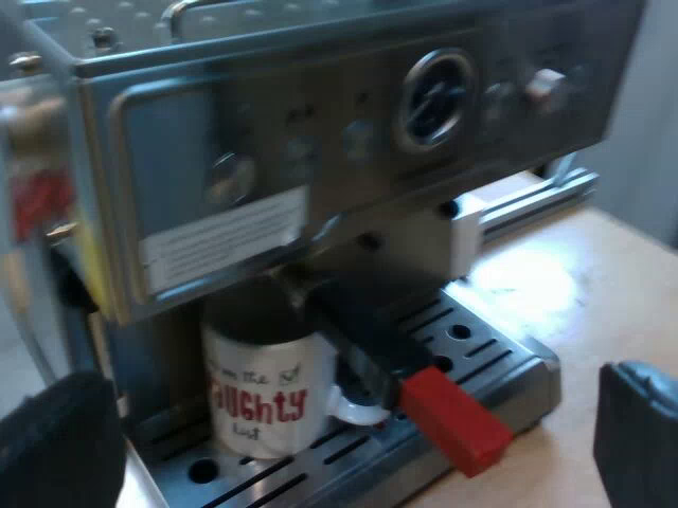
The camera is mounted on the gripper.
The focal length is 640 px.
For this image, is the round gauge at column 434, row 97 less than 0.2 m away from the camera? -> No.
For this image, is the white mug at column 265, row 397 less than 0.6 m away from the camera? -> Yes.
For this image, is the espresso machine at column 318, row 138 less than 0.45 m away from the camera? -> Yes.
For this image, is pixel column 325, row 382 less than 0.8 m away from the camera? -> Yes.
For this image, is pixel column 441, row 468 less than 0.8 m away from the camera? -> Yes.
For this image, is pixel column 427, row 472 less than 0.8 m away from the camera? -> Yes.
